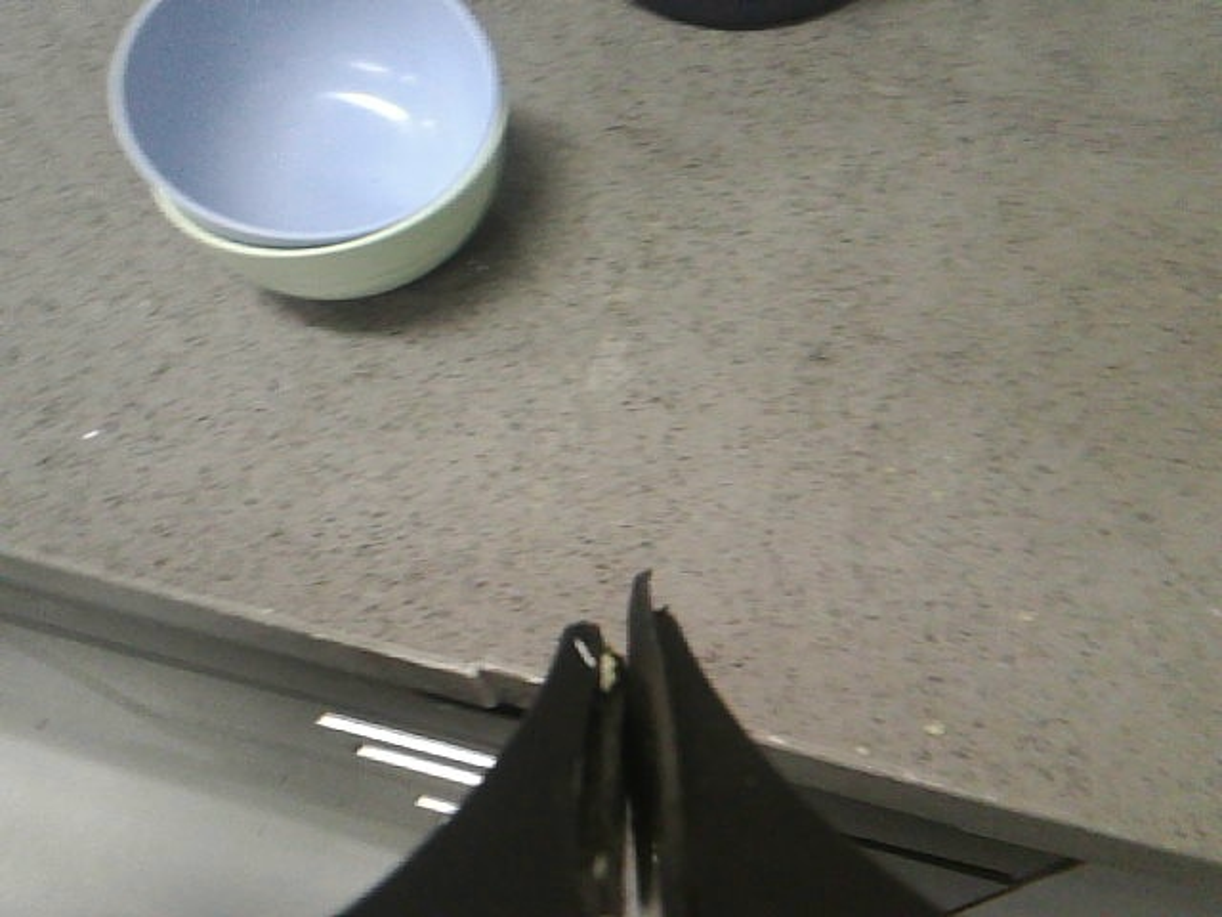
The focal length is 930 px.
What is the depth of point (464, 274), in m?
0.379
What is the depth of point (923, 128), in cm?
40.2
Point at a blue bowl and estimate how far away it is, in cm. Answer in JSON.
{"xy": [294, 123], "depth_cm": 37.7}
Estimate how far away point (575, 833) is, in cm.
7.1
